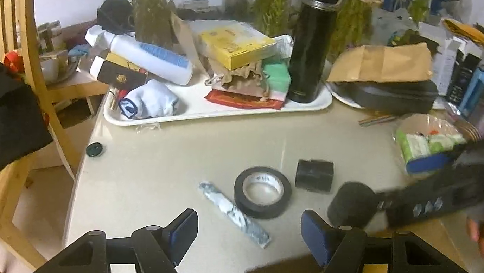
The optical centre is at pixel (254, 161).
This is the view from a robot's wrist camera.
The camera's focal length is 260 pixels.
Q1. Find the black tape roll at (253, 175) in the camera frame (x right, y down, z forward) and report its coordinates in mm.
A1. (4, 26, 339)

